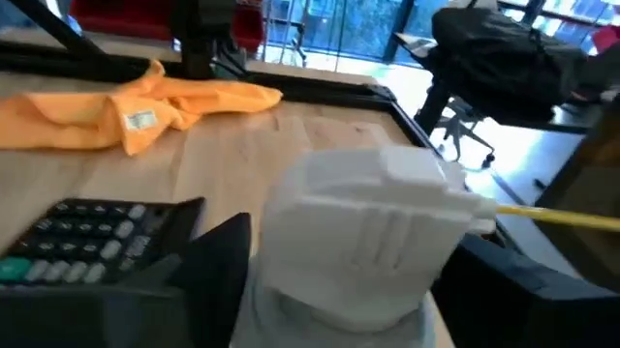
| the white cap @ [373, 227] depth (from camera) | 7.1 cm |
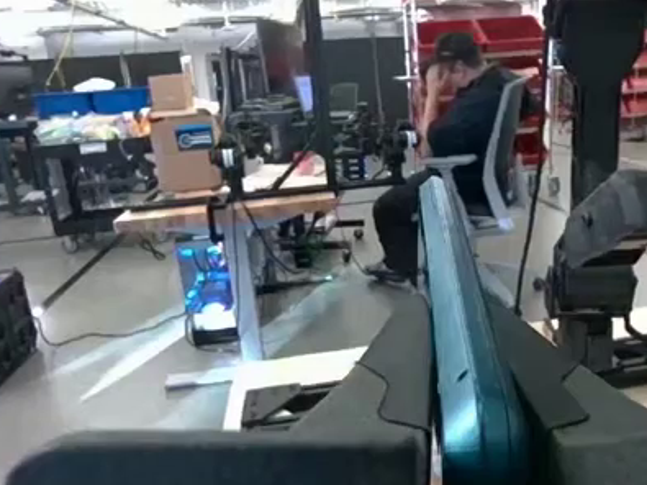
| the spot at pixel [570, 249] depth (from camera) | 18.5 cm |
